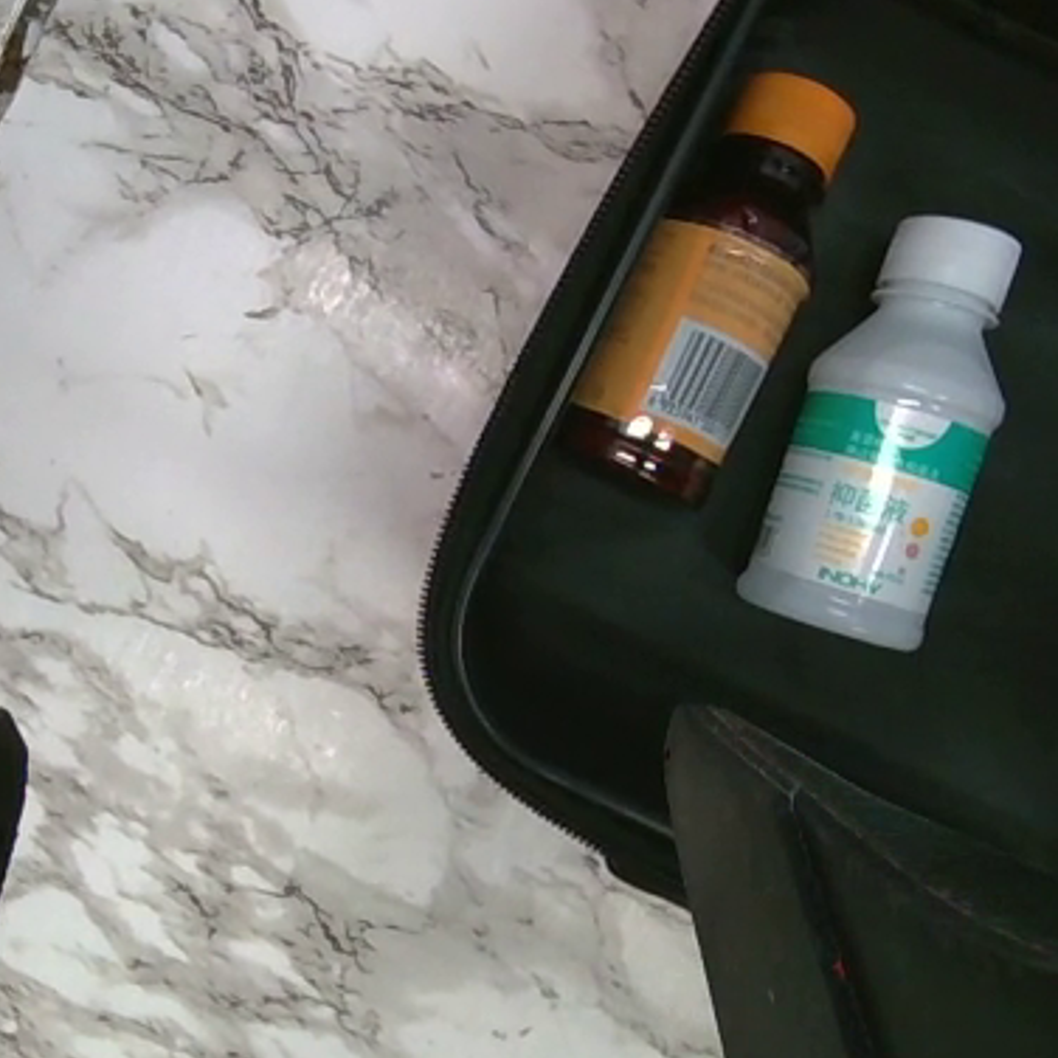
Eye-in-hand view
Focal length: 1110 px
Determine the physical width of the white bottle @ (904,409). (in cm) Leave out the unit. 4.2
Estimate depth: the white bottle @ (904,409). (in cm) Leave out the unit. 25.3
Whats the length of the white bottle @ (904,409)
(in cm) Leave out the unit. 10.1
